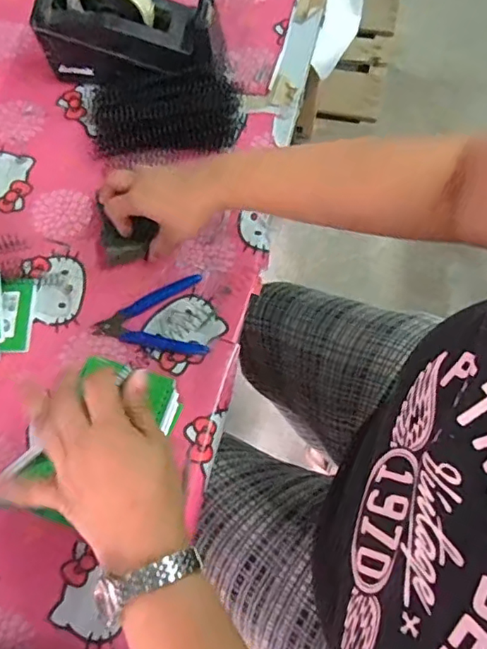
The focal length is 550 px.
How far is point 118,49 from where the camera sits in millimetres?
614

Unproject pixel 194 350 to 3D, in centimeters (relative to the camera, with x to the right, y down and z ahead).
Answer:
(-5.0, 2.6, 56.3)

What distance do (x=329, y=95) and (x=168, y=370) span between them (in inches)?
40.60

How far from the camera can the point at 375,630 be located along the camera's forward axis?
0.268 metres

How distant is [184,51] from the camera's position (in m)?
0.606

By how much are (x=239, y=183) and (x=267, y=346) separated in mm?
278

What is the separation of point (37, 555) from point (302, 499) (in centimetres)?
25.3

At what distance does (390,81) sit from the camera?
4.649 feet

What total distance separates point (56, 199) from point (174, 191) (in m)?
0.199

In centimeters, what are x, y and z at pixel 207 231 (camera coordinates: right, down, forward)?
(-4.0, -10.4, 61.5)

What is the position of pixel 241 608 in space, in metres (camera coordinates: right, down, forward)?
(-0.001, 0.263, 0.518)

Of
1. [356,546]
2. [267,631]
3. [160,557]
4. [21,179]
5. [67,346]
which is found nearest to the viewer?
[356,546]

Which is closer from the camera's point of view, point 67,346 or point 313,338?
point 67,346

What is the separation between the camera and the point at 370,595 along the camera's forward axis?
28.3 centimetres

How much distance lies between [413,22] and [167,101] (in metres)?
1.162

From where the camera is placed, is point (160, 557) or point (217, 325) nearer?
point (160, 557)

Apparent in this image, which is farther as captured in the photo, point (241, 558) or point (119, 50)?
point (119, 50)

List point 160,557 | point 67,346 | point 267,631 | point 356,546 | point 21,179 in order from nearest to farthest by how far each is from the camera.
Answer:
point 356,546
point 160,557
point 267,631
point 67,346
point 21,179

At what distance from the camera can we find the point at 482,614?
0.765 feet

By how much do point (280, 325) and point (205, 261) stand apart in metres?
0.143

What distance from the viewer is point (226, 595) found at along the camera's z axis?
526 mm

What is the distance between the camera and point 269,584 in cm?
50.9

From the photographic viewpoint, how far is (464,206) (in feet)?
1.335
